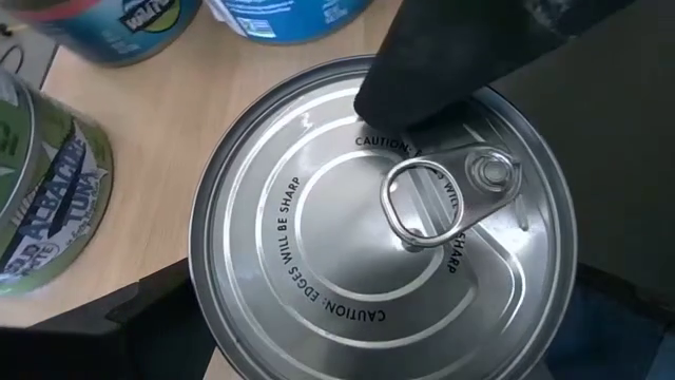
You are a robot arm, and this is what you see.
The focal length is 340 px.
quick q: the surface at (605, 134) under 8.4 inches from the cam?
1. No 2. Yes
2
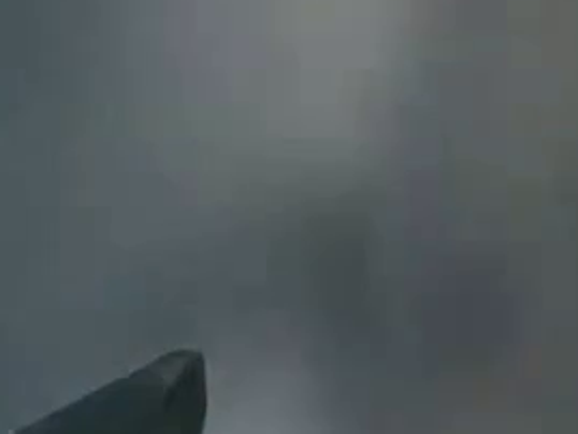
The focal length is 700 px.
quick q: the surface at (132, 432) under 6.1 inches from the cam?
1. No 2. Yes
2
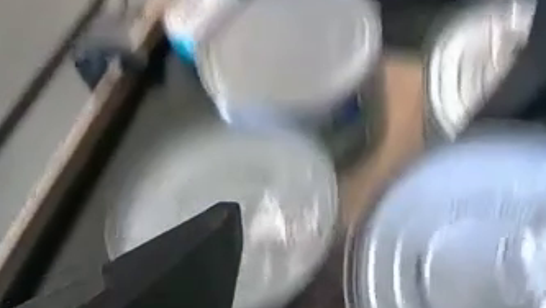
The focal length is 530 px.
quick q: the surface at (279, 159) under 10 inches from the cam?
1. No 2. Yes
2
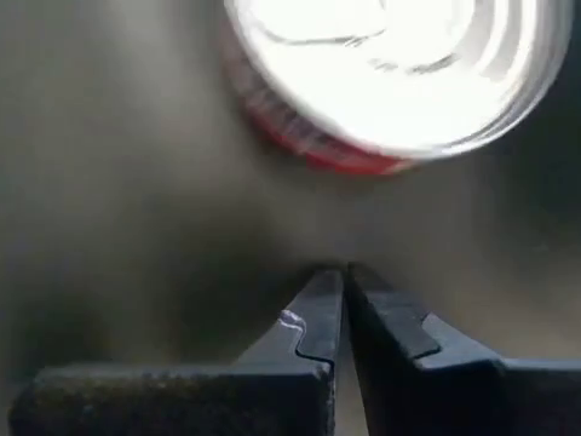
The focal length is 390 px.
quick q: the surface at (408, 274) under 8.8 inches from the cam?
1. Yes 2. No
1
